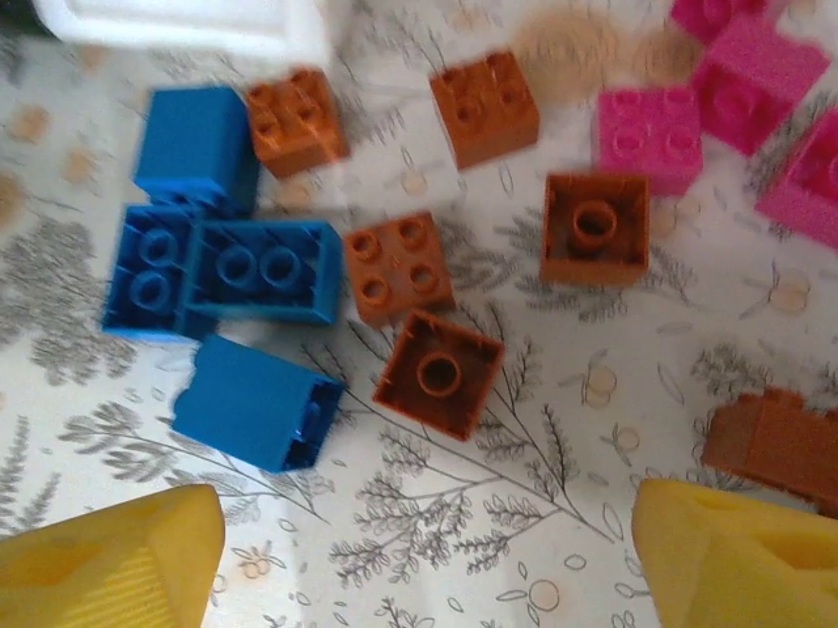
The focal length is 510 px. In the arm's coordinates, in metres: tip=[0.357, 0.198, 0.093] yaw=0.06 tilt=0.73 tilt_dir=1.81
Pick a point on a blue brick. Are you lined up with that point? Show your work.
Blue brick: pixel (252, 404)
Where the gripper would land, going straight down: (464, 485)
Offset right in the picture ≈ -0.061 m
Offset up in the picture ≈ 0.025 m
Picture right, in the arm's axes = (cos(yaw), sin(yaw)) = (cos(0.06), sin(0.06)) = (0.998, 0.060)
Picture up, in the arm's axes = (-sin(yaw), cos(yaw)) = (-0.060, 0.998)
Move = offset right × picture right + offset up × picture up = -0.061 × (0.998, 0.060) + 0.025 × (-0.060, 0.998) = (-0.062, 0.021) m
New position = tip + move = (0.357, 0.198) + (-0.062, 0.021) = (0.295, 0.219) m
Length of the move = √((-0.062)² + 0.021²) = 0.065 m
Lined up (within 0.02 m)? 0.065 ≥ 0.02, so no
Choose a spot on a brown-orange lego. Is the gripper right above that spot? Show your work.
Brown-orange lego: pixel (440, 372)
Where the gripper would land, going straight down: (464, 485)
Offset right in the picture ≈ -0.005 m
Offset up in the picture ≈ 0.034 m
Picture right, in the arm's axes = (cos(yaw), sin(yaw)) = (cos(0.06), sin(0.06)) = (0.998, 0.060)
Picture up, in the arm's axes = (-sin(yaw), cos(yaw)) = (-0.060, 0.998)
Move = offset right × picture right + offset up × picture up = -0.005 × (0.998, 0.060) + 0.034 × (-0.060, 0.998) = (-0.007, 0.034) m
New position = tip + move = (0.357, 0.198) + (-0.007, 0.034) = (0.350, 0.232) m
Length of the move = √((-0.007)² + 0.034²) = 0.035 m
Lined up (within 0.02 m)? 0.035 ≥ 0.02, so no
